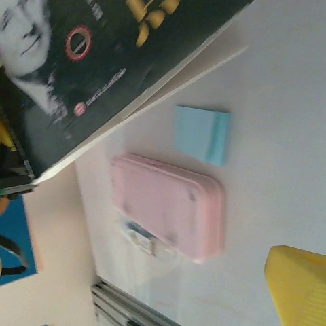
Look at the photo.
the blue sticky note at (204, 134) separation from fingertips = 0.20 m.
